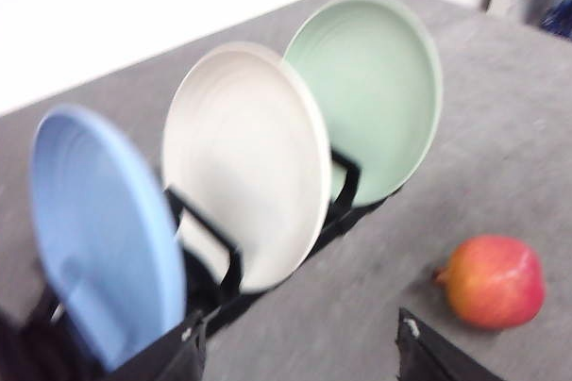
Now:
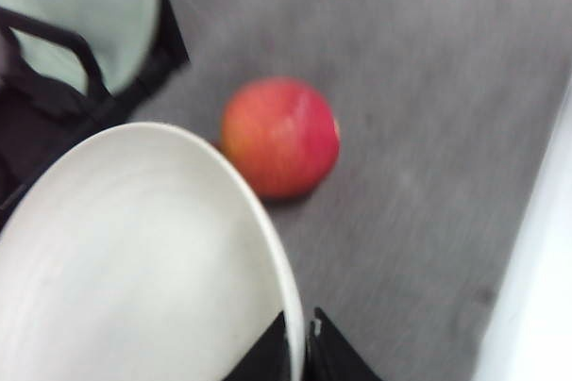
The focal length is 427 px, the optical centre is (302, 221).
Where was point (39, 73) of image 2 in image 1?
hidden
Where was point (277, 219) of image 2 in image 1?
[471, 343]
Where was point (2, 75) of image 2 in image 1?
hidden
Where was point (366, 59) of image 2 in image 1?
[547, 234]
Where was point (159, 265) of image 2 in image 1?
hidden
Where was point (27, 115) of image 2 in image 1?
hidden
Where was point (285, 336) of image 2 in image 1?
on the gripper
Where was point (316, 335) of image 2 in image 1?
on the gripper
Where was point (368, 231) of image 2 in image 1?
[550, 376]
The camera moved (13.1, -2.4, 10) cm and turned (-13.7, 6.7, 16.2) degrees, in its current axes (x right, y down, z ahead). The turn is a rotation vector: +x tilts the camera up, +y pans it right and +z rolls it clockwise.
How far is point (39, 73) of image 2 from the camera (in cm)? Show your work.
Same point in image 1: hidden, so can't triangulate
Depth: about 35.9 cm
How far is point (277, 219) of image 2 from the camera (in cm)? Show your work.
Same point in image 1: (471, 343)
Lens distortion: small
Without the rotation = (471, 343) rotated by (13.7, -6.7, -16.2) degrees = (424, 195)
Shift in x = 424 - 277 = 147 px
Pixels from centre = 424 - 302 = 122 px
Depth = (focal length * move right - pixels from centre * move ahead) / shift = (427 * 13.1 - 122 * 10) / 147 = (5593.7 - 1220) / 147 = 4373.7 / 147 = 29.8 cm
